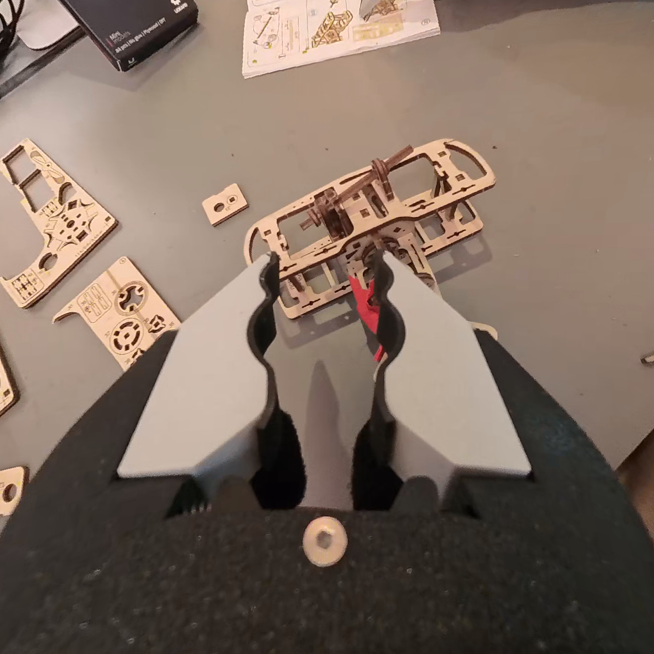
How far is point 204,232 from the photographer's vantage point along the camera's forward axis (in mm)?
252

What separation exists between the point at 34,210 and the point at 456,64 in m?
0.360

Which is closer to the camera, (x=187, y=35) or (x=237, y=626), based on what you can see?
(x=237, y=626)

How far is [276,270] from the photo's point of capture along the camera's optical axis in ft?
0.422

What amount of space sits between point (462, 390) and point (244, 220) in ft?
0.689

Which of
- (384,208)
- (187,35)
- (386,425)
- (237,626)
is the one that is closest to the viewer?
(237,626)

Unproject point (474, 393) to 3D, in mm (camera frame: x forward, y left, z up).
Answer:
(78, -32, -14)

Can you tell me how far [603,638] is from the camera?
0.148 ft

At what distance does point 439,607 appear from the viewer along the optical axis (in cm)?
4.7

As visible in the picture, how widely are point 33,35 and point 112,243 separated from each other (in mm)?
339

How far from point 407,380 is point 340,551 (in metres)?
0.037

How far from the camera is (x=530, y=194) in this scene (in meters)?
0.207

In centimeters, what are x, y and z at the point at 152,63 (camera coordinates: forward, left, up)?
(32.4, 16.9, 25.6)

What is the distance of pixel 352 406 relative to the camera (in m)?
0.197

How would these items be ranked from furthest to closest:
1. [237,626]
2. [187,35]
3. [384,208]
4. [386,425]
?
[187,35]
[384,208]
[386,425]
[237,626]

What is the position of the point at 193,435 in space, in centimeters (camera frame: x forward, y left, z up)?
(7.1, 2.5, -2.0)

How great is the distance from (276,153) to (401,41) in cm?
13.8

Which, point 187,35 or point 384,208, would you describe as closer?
point 384,208

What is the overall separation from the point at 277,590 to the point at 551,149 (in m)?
0.263

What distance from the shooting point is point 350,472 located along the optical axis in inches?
7.40

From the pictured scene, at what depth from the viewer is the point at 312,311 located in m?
0.214

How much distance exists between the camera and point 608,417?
6.69 inches
